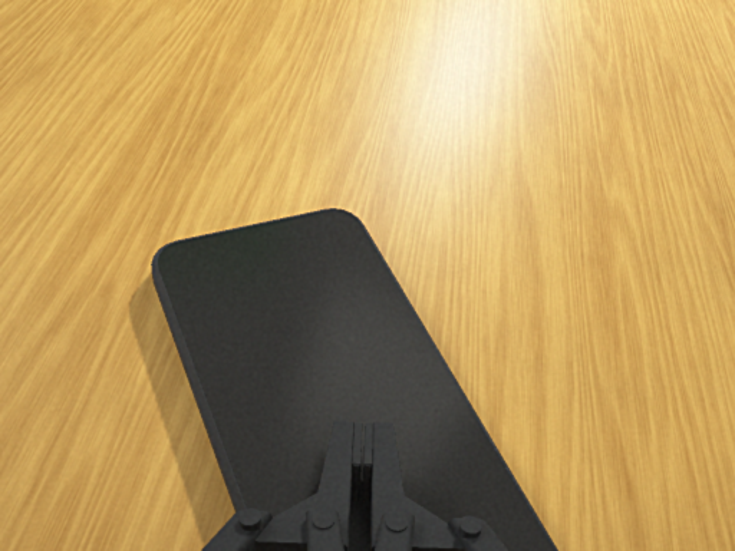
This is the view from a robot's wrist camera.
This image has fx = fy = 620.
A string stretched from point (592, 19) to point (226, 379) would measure 32.1cm.
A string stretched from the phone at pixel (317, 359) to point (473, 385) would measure 5.2cm.
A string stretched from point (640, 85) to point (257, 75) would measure 20.8cm.
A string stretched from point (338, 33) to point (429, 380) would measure 19.2cm.
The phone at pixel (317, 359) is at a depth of 18.3cm.
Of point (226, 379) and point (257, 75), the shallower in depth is point (226, 379).
